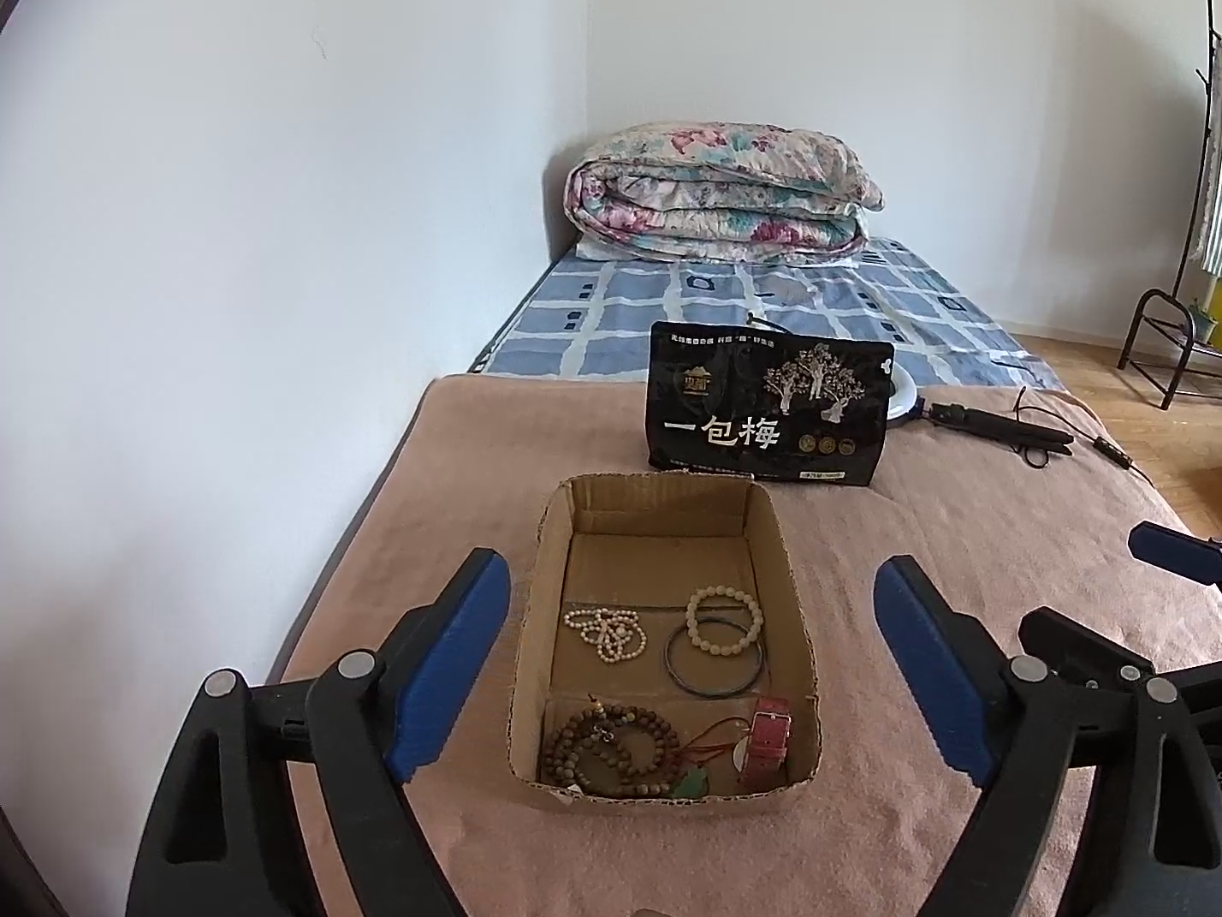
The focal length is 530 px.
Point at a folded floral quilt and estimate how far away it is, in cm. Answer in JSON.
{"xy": [720, 198], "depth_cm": 113.6}
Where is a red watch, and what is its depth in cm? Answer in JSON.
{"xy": [767, 740], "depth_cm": 24.3}
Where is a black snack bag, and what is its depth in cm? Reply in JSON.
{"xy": [769, 414], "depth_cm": 50.4}
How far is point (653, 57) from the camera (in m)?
1.337
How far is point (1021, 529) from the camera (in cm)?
46.2
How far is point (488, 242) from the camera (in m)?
0.796
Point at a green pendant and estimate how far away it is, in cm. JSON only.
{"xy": [696, 783], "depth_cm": 26.4}
